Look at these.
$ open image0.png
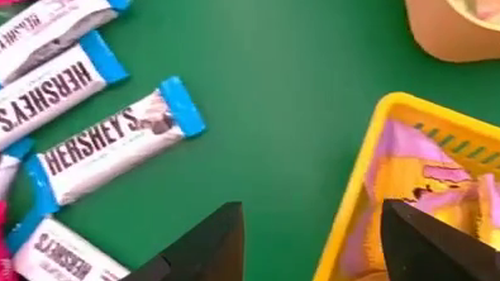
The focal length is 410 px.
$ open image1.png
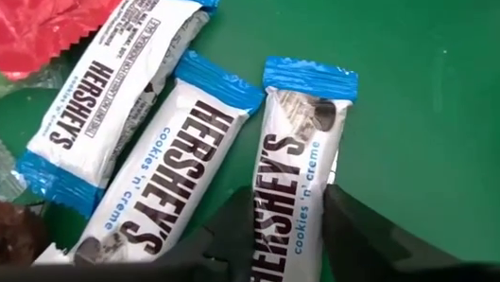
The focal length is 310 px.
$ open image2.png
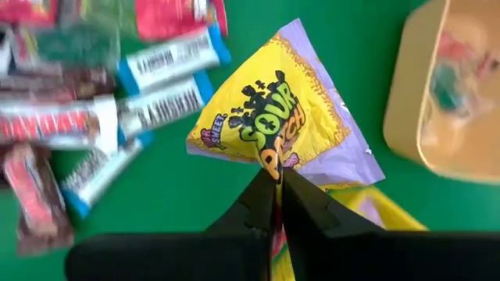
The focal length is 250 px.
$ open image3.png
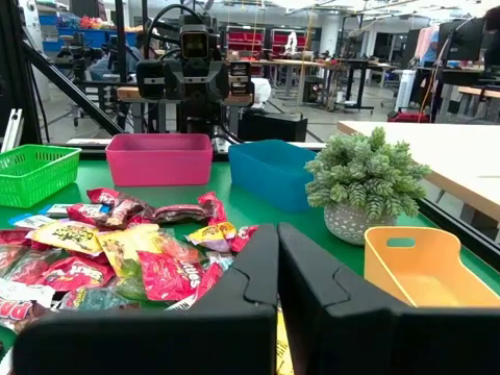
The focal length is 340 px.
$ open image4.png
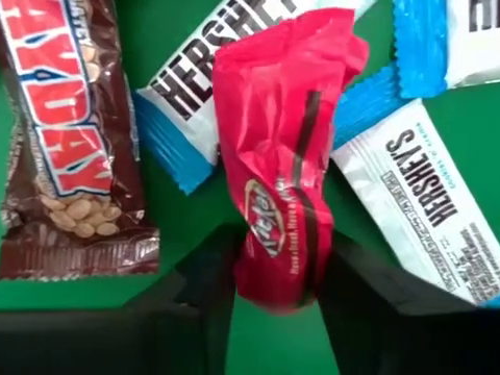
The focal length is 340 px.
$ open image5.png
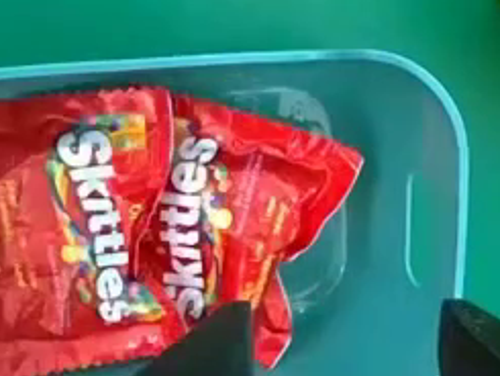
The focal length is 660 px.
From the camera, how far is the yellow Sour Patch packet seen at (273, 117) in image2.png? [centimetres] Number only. 9.9
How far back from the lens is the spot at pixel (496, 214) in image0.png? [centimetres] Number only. 14.7
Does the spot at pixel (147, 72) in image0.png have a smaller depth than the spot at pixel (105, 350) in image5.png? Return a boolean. false
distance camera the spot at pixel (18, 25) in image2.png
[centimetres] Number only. 18.5
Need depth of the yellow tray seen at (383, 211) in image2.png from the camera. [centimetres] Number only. 20.0
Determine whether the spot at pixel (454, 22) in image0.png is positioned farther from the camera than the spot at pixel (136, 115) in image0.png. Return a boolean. false
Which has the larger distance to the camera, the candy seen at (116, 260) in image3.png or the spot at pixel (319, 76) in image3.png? spot at pixel (319, 76) in image3.png
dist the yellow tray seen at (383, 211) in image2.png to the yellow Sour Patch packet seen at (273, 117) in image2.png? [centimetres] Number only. 15.6
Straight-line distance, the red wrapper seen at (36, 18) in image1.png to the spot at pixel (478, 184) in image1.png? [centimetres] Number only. 16.6
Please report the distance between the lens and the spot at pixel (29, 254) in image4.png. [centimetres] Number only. 8.7
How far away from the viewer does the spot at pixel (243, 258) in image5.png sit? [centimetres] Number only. 19.0
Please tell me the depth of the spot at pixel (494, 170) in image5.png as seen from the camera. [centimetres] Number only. 23.0
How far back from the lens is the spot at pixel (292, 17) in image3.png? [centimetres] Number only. 413.0
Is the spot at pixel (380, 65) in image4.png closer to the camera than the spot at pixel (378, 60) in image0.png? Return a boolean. true
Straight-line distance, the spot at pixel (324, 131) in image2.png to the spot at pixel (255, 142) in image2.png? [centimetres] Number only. 3.4
